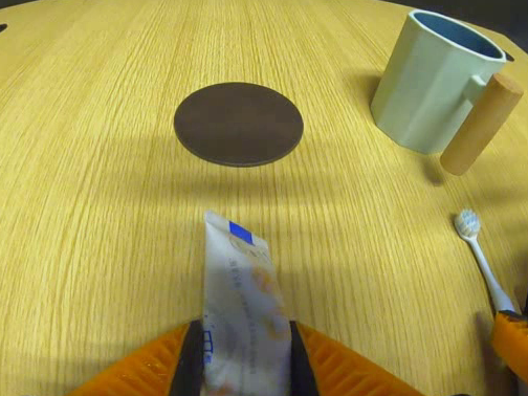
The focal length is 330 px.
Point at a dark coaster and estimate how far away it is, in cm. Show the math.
Location: (238, 125)
Edges: (173, 124), (303, 124)
Size in the image = 303 - 173 = 130 px
Real size: about 8.6 cm
Depth = focal length * real size / size in the image = 330 * 8.6 / 130 = 21.8 cm
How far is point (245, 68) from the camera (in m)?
0.26
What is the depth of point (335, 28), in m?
0.33
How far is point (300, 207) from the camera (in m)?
0.18
